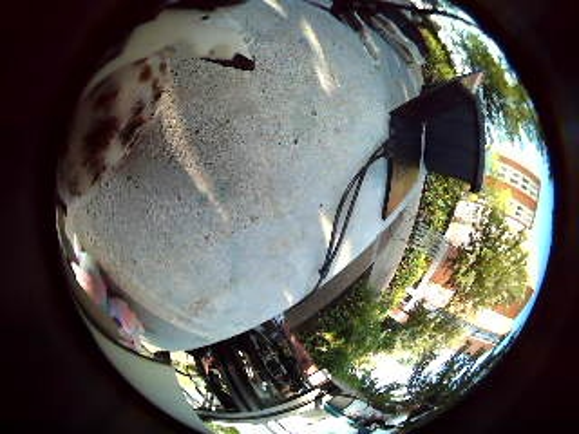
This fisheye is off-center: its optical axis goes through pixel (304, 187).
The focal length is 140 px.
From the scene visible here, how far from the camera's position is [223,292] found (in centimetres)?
12.4

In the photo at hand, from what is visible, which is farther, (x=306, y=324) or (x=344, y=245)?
(x=306, y=324)

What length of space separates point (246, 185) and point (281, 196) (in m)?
0.04

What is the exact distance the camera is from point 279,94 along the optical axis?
0.10 m

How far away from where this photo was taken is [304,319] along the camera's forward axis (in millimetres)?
1265

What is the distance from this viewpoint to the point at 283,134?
4.60 inches

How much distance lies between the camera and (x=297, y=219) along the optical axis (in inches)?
6.10

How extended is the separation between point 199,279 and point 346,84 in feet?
0.95

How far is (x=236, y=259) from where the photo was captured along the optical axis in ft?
0.41

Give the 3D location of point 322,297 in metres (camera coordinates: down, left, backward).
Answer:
(1.060, -0.224, -1.303)

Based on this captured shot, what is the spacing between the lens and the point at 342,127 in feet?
0.51

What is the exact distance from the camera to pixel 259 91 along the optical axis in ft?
0.30

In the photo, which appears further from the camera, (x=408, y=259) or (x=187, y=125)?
(x=408, y=259)

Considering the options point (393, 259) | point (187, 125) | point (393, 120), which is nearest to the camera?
point (187, 125)

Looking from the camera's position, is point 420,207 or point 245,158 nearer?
point 245,158

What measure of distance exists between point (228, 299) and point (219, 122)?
0.19 metres

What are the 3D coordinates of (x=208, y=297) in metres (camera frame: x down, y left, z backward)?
(0.111, 0.108, -0.114)

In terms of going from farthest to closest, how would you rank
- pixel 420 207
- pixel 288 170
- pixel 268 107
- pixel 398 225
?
pixel 420 207
pixel 398 225
pixel 288 170
pixel 268 107

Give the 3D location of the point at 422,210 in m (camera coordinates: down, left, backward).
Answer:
(0.280, -3.545, -3.192)

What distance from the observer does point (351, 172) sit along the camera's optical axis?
18.7cm

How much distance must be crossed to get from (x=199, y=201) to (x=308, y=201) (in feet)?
0.36

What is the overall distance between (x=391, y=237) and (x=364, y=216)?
8.043 ft

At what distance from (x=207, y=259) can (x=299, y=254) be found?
0.365 ft
